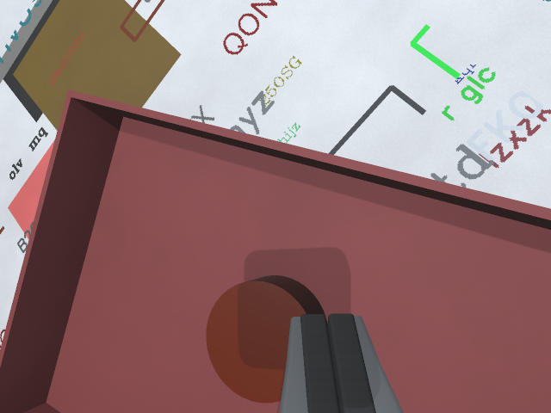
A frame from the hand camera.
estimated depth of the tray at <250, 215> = 7.1 inches.
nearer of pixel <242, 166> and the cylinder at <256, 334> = The cylinder at <256, 334>.
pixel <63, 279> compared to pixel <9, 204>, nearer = Pixel <63, 279>.
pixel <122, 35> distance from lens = 8.7 inches.
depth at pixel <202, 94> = 7.8 inches.
